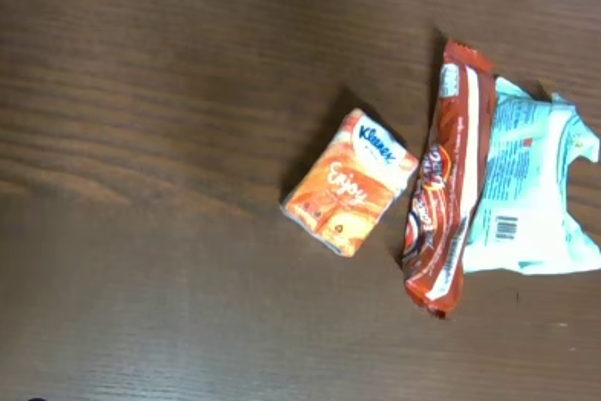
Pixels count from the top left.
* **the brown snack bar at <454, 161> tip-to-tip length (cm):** 16
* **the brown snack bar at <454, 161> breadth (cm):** 4
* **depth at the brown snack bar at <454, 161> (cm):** 30
